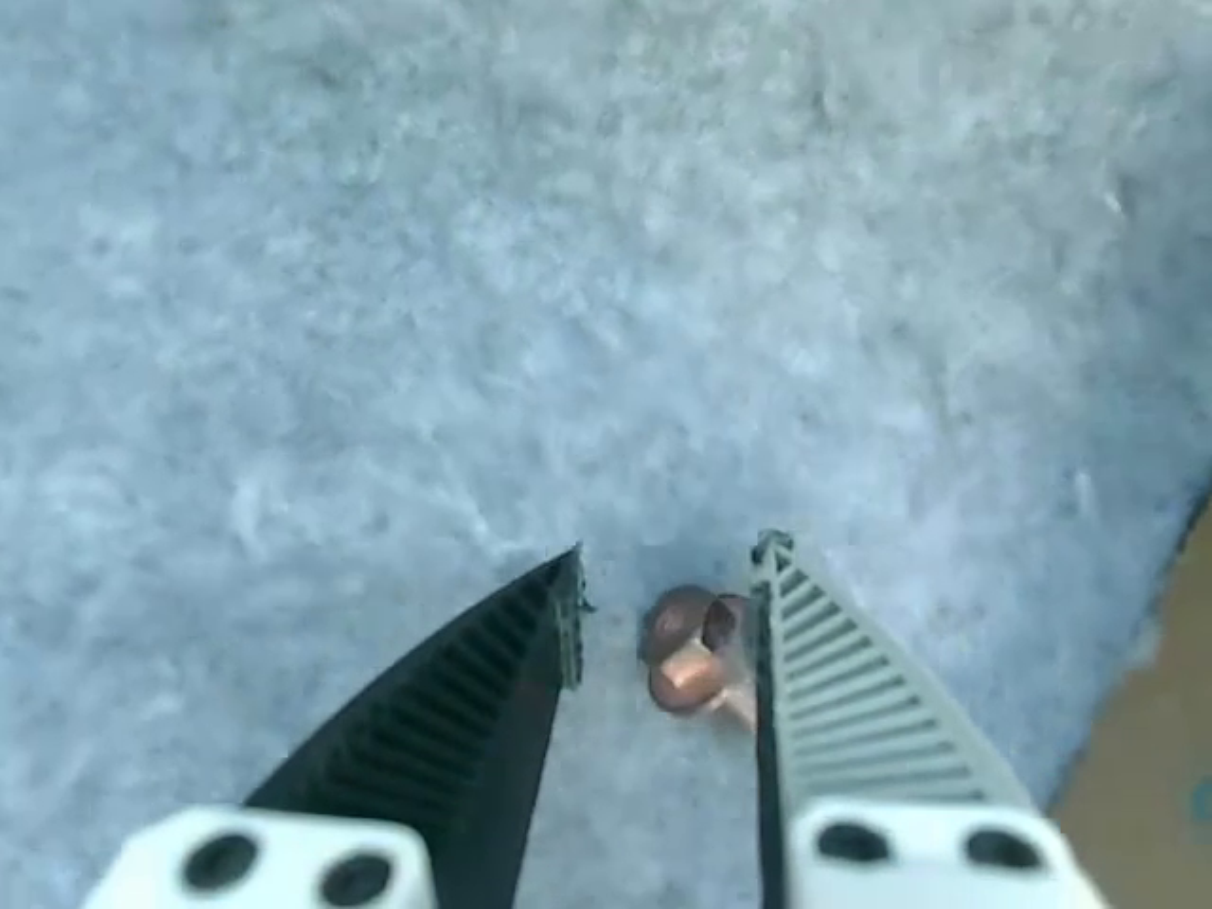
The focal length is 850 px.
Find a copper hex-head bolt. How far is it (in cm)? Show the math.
Pixel: (692, 625)
Endpoints: (687, 585), (701, 711)
Size in the image = √((701 − 687)² + (711 − 585)²) = 127 px
Actual size ≈ 1.9 cm
Distance from the camera = focal length × actual size / size in the image = 850 × 1.9 / 127 = 12.7 cm
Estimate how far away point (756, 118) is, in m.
0.115
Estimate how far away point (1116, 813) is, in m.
0.138
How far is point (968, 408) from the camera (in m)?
0.129
